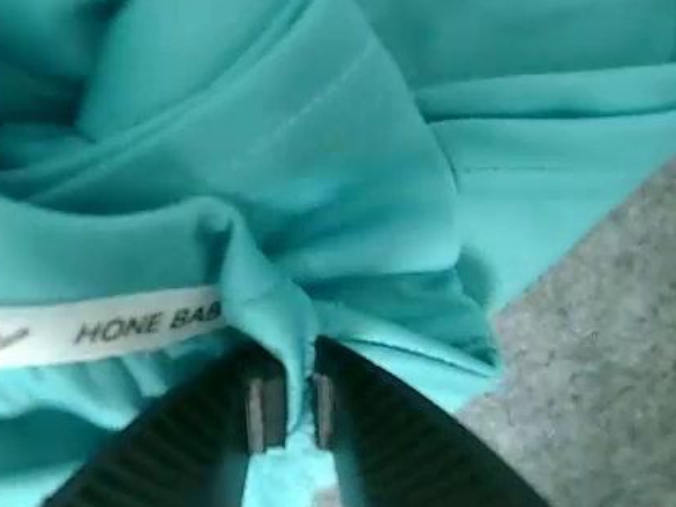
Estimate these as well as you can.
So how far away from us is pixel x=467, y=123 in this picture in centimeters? 12.9 cm.
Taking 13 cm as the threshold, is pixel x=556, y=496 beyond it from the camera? Yes.
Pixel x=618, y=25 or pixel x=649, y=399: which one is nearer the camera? Pixel x=618, y=25.
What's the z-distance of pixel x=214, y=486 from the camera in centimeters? 9.6 cm.
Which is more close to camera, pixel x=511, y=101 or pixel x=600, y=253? Pixel x=511, y=101.
